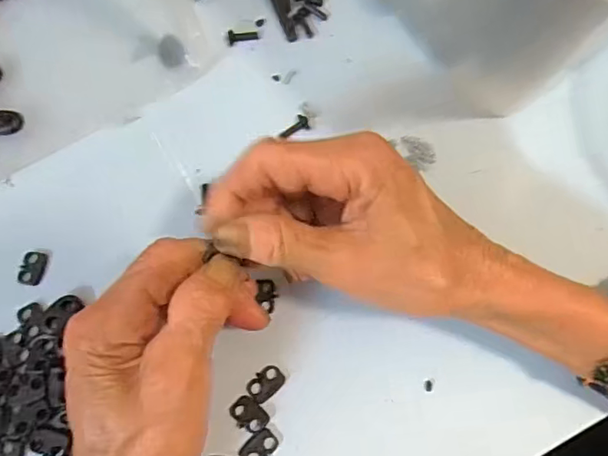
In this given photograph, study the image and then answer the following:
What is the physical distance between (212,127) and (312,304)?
121mm

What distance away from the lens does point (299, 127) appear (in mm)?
304

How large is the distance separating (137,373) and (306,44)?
217mm

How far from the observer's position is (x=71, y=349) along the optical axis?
0.208 metres

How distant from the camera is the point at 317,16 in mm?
330

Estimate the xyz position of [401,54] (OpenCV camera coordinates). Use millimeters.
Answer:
(59, -104, 313)

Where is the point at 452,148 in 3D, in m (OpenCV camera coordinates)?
(0.085, -0.045, 0.294)

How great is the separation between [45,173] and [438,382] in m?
0.243

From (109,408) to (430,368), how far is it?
0.149 meters

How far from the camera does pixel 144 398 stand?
202mm

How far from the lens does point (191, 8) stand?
336 mm

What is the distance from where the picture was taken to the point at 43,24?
338 millimetres

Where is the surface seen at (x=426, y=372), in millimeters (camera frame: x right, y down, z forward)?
(62, 73, 261)

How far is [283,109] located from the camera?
31.2 centimetres

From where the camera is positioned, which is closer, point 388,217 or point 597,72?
point 388,217

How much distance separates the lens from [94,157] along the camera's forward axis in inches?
12.15

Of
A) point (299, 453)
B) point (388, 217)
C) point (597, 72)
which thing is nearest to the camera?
point (388, 217)

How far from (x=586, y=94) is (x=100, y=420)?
299 mm

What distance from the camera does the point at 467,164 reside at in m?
0.290

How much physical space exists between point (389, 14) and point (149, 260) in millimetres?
212

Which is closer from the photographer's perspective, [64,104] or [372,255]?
[372,255]

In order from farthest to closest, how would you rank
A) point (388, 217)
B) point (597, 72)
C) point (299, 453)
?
point (597, 72) > point (299, 453) > point (388, 217)

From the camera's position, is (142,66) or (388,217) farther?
(142,66)
